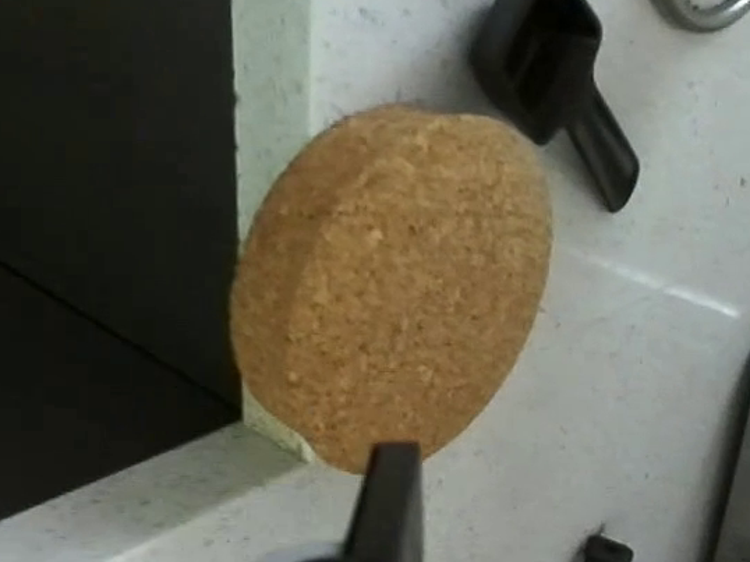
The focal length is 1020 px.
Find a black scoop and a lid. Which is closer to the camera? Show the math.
Black scoop: at (544, 48), depth ≈ 33.7 cm
Lid: at (407, 282), depth ≈ 28.6 cm
Depths: 28.6 < 33.7
Closer: lid
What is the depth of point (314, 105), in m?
0.281
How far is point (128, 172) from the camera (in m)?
0.363
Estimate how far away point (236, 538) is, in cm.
32.3
